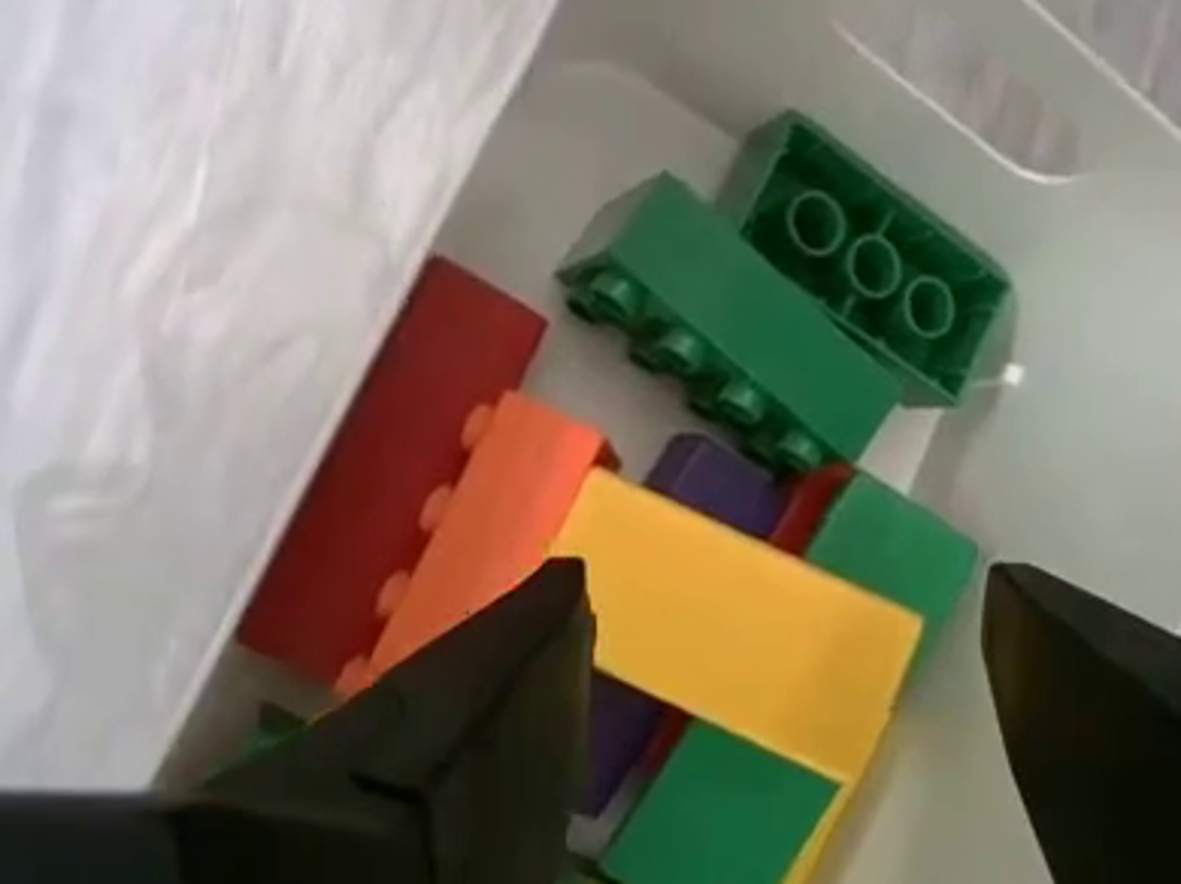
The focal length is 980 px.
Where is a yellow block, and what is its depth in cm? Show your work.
Position in the image: (740, 634)
Edges: (552, 547), (889, 704)
Apparent size = sqrt((889 - 552)^2 + (704 - 547)^2) = 372 px
Real size ≈ 6.3 cm
Distance from the camera = focal length * real size / apparent size = 980 * 6.3 / 372 = 16.6 cm
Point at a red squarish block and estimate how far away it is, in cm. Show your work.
Position in the image: (458, 352)
Edges: (287, 665), (490, 289)
Apparent size = sqrt((490 - 287)^2 + (665 - 289)^2) = 427 px
Real size ≈ 7.6 cm
Distance from the camera = focal length * real size / apparent size = 980 * 7.6 / 427 = 17.4 cm
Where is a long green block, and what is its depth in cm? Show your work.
Position in the image: (728, 812)
Edges: (648, 789), (785, 872)
Apparent size = sqrt((785 - 648)^2 + (872 - 789)^2) = 160 px
Real size ≈ 3.0 cm
Distance from the camera = focal length * real size / apparent size = 980 * 3.0 / 160 = 18.4 cm
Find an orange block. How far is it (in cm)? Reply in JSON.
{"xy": [492, 519], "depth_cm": 16.9}
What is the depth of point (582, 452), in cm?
16.6
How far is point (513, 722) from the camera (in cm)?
7.5
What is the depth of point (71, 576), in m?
0.171
